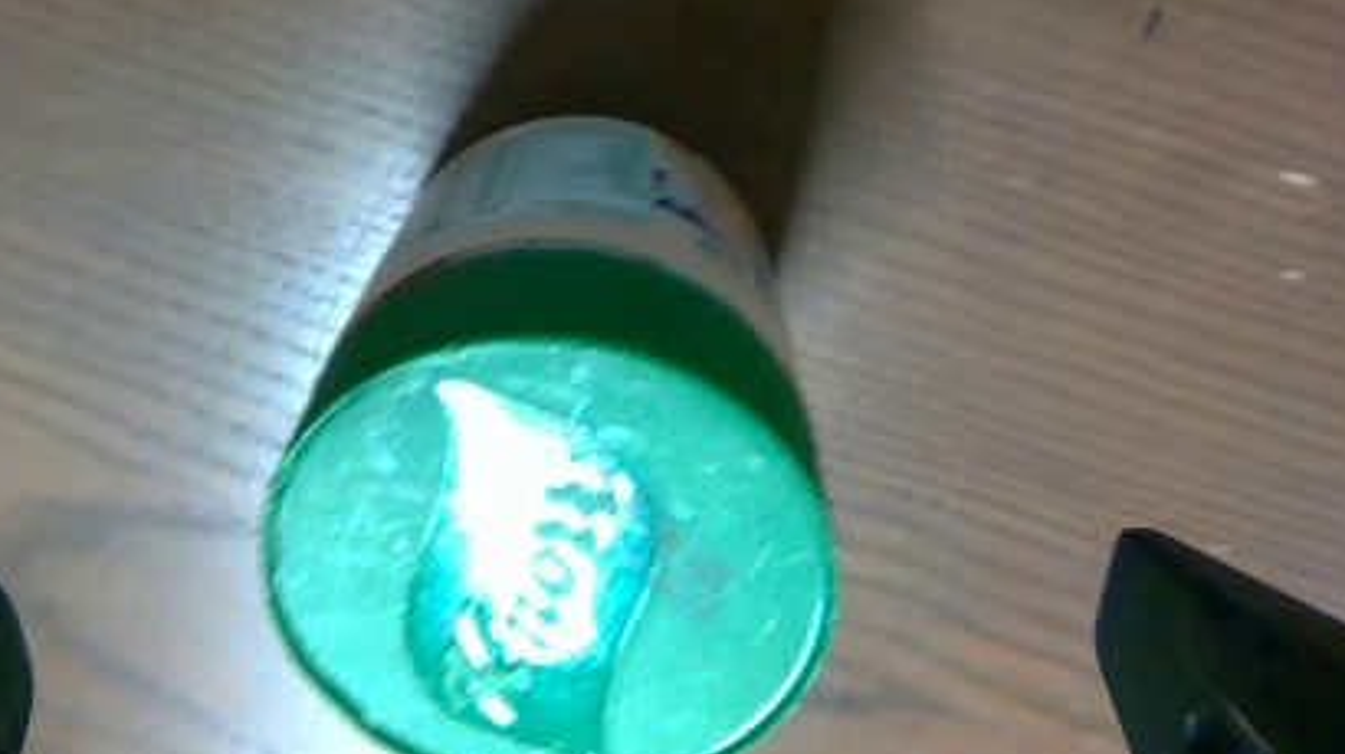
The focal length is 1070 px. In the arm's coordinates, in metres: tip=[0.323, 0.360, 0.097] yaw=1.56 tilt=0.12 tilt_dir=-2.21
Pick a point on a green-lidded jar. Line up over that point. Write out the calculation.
Green-lidded jar: pixel (549, 542)
Going straight down, the gripper lands at: (557, 496)
Error right in the image ≈ 0.000 m
Error up in the image ≈ -0.007 m
Image right, in the arm's axes = (cos(yaw), sin(yaw)) = (cos(1.56), sin(1.56)) = (0.011, 1.000)
Image up, in the arm's axes = (-sin(yaw), cos(yaw)) = (-1.000, 0.011)
Move = error right * image right + error up * image up = 0.000 * (0.011, 1.000) + (-0.007) * (-1.000, 0.011) = (0.007, 0.000) m
Goal = tip + move = (0.323, 0.360) + (0.007, 0.000) = (0.330, 0.360) m
Length of the move = sqrt(0.007^2 + 0.000^2) = 0.007 m
Lined up before moving (within 0.02 m)? 0.007 < 0.02, so yes
